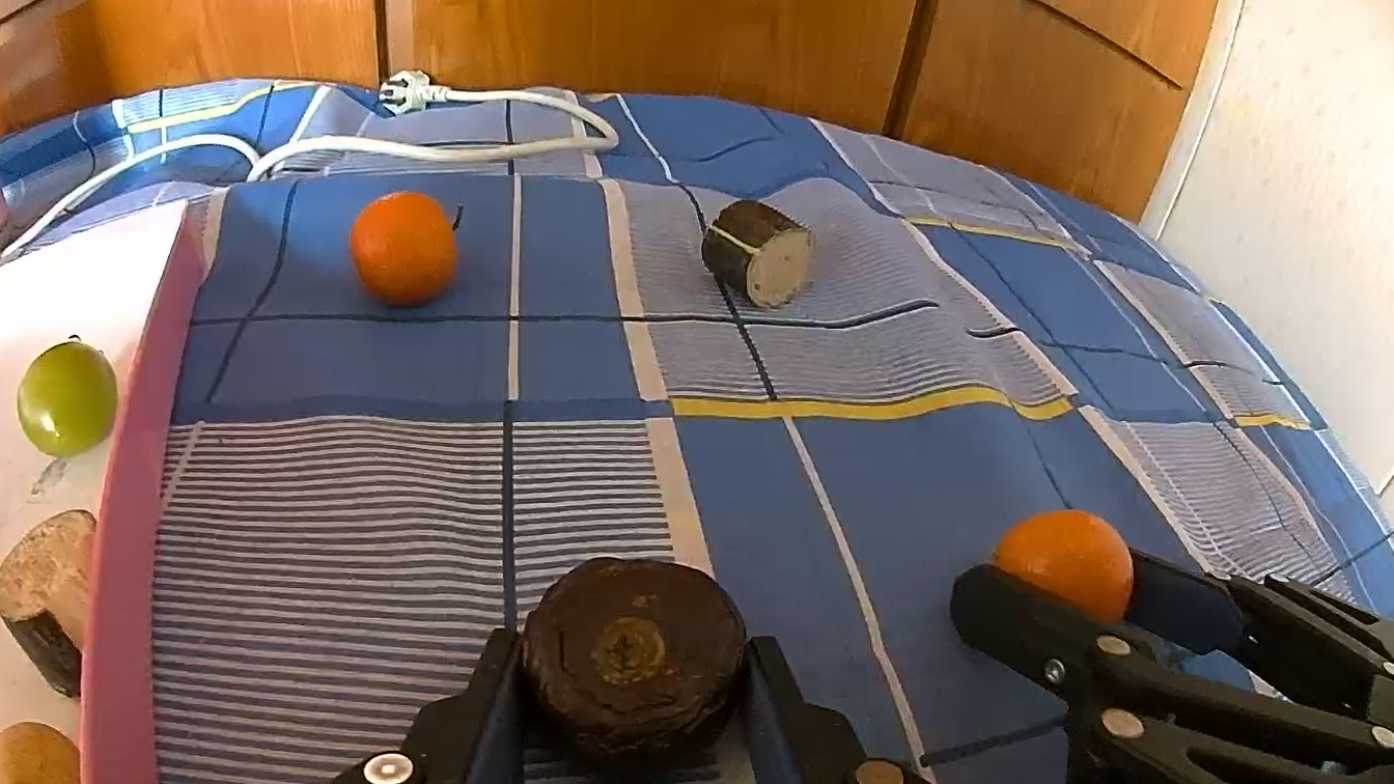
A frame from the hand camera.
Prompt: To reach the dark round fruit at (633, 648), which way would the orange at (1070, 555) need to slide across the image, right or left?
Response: left

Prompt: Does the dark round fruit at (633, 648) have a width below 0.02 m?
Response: no

